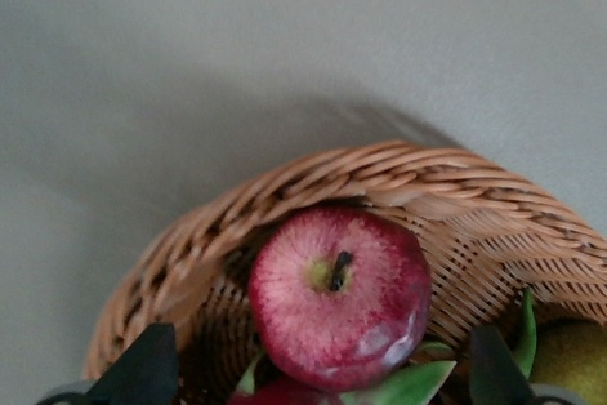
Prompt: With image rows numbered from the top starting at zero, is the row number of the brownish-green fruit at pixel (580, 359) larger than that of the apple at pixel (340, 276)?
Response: yes

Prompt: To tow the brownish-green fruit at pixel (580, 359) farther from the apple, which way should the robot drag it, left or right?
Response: right

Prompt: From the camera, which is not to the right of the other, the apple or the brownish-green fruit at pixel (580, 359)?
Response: the apple

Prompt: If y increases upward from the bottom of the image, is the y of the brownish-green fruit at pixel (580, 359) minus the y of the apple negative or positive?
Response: negative

